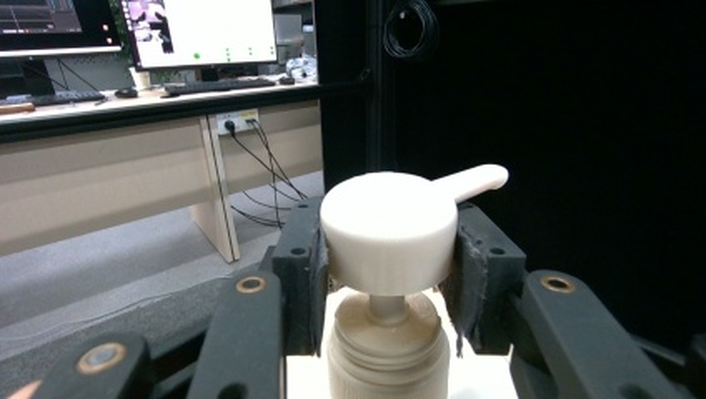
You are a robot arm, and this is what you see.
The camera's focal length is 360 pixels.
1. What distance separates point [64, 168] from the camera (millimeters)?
Around 1208 mm.
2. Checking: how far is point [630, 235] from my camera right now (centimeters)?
Around 83.9 cm.
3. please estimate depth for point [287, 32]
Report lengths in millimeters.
Around 5257 mm.
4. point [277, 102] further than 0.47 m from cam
Yes.
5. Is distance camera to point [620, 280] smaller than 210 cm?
Yes.
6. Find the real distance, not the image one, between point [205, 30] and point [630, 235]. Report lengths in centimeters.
Around 167.5 cm.
